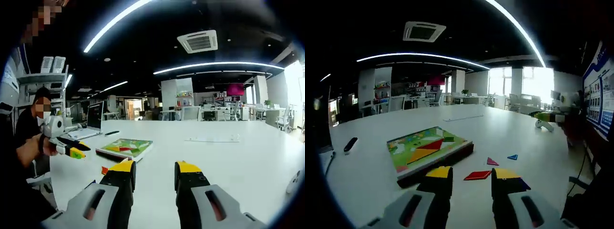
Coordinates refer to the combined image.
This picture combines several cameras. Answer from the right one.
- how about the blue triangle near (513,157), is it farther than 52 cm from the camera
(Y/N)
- N
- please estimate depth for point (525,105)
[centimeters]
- approx. 183.1 cm
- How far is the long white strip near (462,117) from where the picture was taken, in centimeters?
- approx. 64.2 cm
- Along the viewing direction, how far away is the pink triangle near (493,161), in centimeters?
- approx. 23.5 cm
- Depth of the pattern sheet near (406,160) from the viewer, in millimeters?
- approx. 182 mm
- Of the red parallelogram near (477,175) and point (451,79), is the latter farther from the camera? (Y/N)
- Y
